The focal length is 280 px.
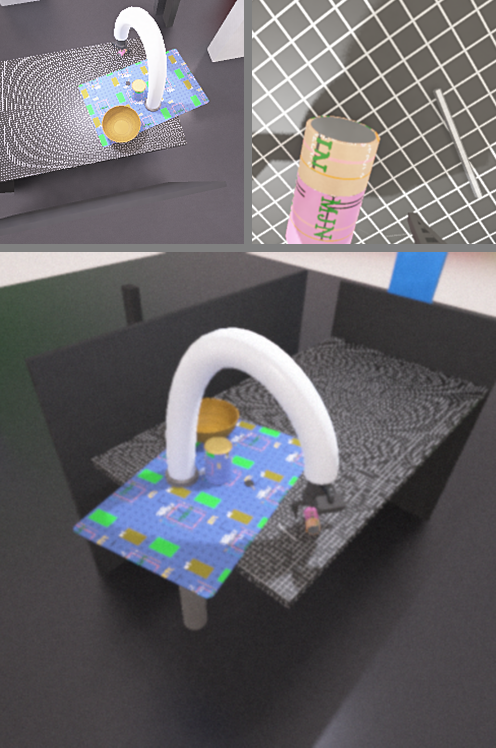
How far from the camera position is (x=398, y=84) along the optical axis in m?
0.135

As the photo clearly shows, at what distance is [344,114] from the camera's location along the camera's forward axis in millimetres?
137

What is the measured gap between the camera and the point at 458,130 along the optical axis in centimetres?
14.6

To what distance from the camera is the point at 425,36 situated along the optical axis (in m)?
0.129

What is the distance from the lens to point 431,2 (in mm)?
125
